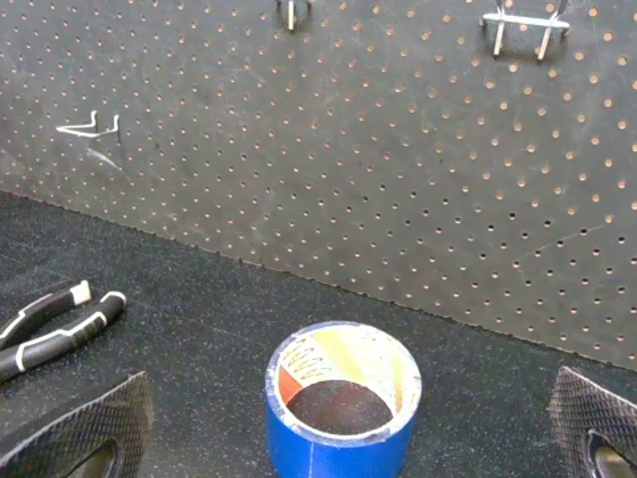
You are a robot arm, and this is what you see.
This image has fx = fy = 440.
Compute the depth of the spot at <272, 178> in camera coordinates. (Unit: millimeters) 396 millimetres.
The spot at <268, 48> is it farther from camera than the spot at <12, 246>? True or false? False.
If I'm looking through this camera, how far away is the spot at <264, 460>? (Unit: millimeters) 256 millimetres.
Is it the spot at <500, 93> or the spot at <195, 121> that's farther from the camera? The spot at <195, 121>.
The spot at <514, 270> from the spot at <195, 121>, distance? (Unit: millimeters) 307 millimetres.
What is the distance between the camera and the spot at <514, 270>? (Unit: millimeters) 337 millimetres.
